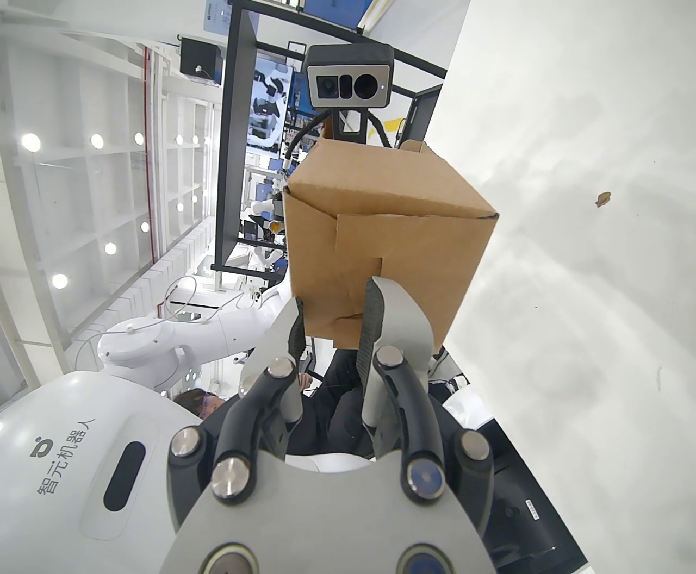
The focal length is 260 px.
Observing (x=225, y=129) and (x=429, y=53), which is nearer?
(x=225, y=129)

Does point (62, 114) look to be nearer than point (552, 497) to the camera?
No

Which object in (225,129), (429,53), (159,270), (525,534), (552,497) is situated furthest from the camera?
(159,270)

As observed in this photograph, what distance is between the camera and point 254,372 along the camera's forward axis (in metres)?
0.089

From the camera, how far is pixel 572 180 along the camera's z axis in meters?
0.246

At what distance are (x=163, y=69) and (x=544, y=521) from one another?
619.8 cm

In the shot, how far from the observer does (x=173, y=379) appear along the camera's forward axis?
1.592 feet

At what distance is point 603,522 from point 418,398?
0.261 meters

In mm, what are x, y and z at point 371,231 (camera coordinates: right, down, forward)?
(14, -24, 111)

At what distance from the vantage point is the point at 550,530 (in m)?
0.441

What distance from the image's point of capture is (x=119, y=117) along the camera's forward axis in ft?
12.278

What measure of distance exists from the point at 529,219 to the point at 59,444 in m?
0.547

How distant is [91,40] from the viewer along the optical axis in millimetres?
2849

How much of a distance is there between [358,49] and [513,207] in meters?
0.260

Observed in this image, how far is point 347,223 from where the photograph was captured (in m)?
0.109

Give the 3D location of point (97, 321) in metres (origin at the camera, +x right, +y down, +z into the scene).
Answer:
(-3.539, 0.455, 3.774)

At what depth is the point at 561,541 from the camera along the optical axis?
0.426m

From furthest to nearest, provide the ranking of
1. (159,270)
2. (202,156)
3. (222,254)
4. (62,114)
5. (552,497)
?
(202,156) > (159,270) > (62,114) > (222,254) > (552,497)

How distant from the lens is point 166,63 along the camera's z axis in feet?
12.622

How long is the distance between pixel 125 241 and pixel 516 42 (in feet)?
18.419

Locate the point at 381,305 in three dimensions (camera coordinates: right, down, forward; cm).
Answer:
(1.8, 0.7, 10.7)

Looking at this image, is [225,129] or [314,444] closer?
[225,129]

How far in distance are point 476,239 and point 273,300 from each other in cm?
43.4
